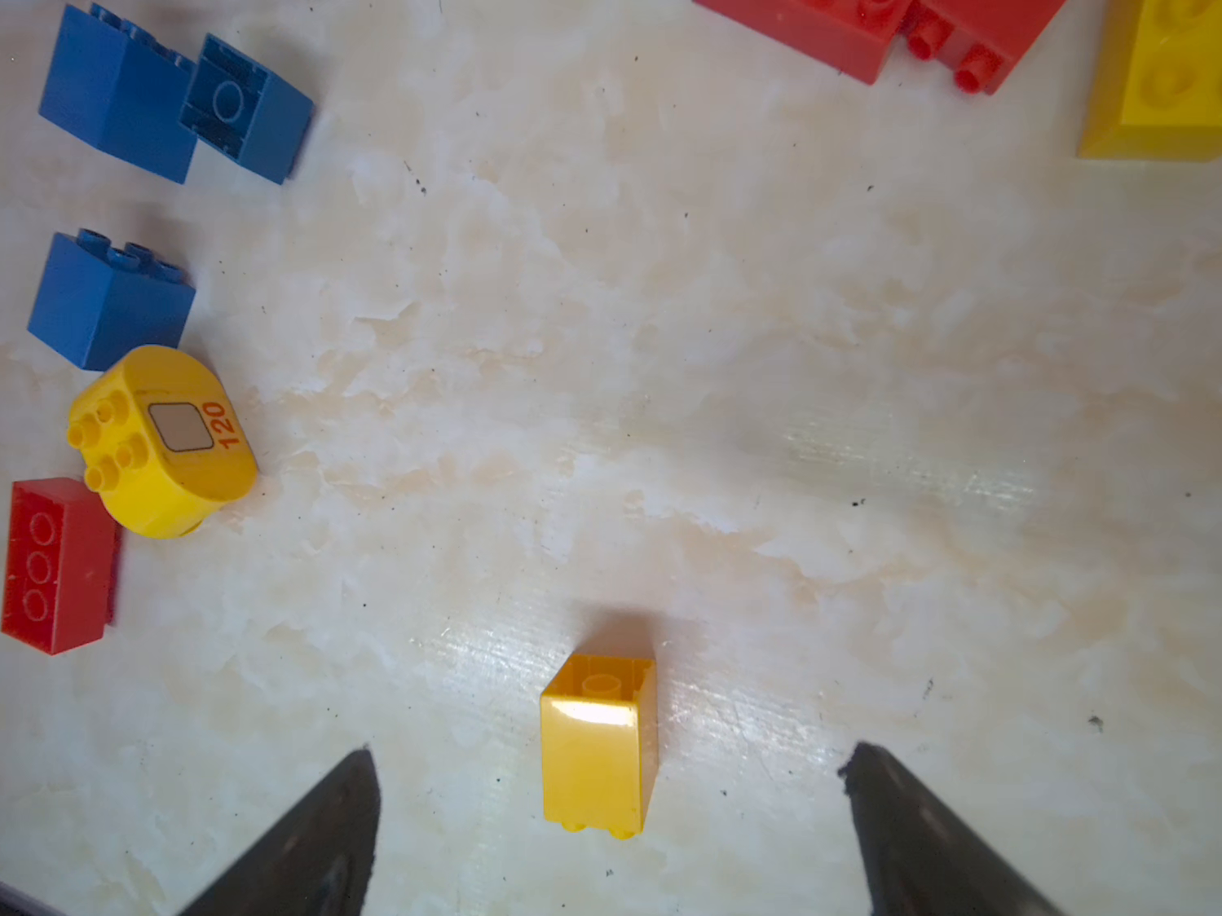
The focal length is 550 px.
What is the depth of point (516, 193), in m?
0.20
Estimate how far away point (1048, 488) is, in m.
0.16
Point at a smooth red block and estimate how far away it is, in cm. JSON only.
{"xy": [64, 531], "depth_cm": 22.7}
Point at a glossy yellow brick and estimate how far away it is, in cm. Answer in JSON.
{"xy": [157, 436], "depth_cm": 19.5}
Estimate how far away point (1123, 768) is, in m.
0.16
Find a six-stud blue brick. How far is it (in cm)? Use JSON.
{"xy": [113, 300], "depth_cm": 20.5}
